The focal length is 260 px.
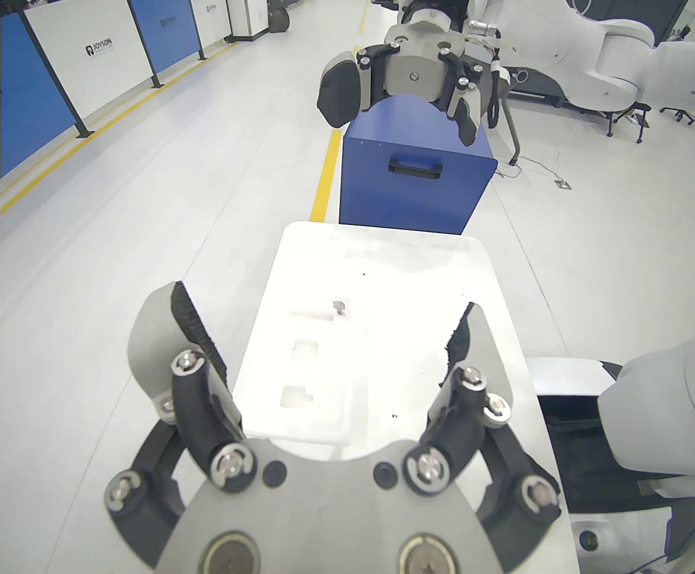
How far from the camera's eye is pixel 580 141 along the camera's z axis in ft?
8.858

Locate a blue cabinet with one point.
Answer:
(412, 174)

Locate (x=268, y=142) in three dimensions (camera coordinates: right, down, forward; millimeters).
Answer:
(-589, -1370, 2343)

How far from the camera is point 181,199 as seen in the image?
1.813m

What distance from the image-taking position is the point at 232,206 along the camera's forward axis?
1777mm

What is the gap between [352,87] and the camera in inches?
9.15

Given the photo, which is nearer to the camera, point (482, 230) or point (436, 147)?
point (436, 147)

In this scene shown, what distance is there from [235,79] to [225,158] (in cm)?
222.9

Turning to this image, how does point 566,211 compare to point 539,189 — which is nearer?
point 566,211

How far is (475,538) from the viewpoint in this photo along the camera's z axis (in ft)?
0.161

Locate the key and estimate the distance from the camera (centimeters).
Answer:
(339,307), 57.4 centimeters

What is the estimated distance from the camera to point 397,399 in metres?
0.493

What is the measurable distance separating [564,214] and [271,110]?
2954mm

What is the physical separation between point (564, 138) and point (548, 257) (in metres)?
2.237

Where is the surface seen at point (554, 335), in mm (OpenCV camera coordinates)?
(1124, 222, 1267)

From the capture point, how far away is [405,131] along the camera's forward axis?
2.363 ft

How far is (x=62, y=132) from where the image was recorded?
7.436 feet

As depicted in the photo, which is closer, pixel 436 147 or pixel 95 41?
pixel 436 147

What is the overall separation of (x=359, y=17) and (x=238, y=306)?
7727mm
